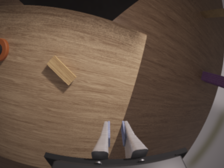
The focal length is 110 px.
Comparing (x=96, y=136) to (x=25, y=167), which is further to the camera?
(x=25, y=167)

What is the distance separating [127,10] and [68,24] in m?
1.180

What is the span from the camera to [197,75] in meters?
1.968

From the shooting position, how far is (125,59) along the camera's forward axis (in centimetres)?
42.7

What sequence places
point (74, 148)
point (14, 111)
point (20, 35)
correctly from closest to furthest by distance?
point (20, 35)
point (14, 111)
point (74, 148)

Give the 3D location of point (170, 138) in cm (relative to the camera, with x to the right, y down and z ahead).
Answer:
(141.5, 129.9, 221.3)

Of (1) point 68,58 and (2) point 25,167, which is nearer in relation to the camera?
(1) point 68,58

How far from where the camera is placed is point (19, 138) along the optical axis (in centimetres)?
35.9

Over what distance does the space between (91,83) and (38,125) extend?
11.78 inches

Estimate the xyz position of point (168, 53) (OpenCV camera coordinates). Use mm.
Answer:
(883, -467, 1548)

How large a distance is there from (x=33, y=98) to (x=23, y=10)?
34.6cm

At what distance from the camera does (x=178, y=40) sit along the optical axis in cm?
155.7

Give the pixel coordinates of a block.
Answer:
(61, 70)

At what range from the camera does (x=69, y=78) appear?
14.09 inches

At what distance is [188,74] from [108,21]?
212.5 cm

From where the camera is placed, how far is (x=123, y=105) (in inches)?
18.86

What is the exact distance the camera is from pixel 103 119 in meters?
0.465

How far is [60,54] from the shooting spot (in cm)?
34.8
